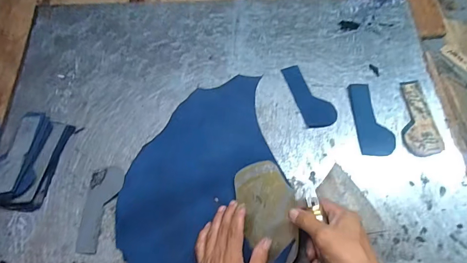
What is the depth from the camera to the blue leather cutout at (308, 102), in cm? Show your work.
Edges: (297, 65), (325, 126)
Physical size parallel to the image plane ≈ 11.9 cm
Apparent size = √((325 - 297)² + (126 - 65)²) = 67 px
Focal length ≈ 320 px
Distance = focal length · physical size / apparent size = 320 · 11.9 / 67 = 56.8 cm
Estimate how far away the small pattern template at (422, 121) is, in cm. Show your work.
Edges: (400, 83), (429, 155)
Physical size parallel to the image plane ≈ 13.2 cm
Apparent size = √((429 - 400)² + (155 - 83)²) = 78 px
Distance = focal length · physical size / apparent size = 320 · 13.2 / 78 = 54.2 cm
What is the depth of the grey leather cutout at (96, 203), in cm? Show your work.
Edges: (111, 166), (87, 254)
Physical size parallel to the image plane ≈ 13.9 cm
Apparent size = √((111 - 87)² + (254 - 166)²) = 91 px
Distance = focal length · physical size / apparent size = 320 · 13.9 / 91 = 48.9 cm
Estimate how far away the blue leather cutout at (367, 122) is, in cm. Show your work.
Edges: (364, 84), (380, 156)
Physical size parallel to the image plane ≈ 12.5 cm
Apparent size = √((380 - 364)² + (156 - 84)²) = 74 px
Distance = focal length · physical size / apparent size = 320 · 12.5 / 74 = 54.1 cm
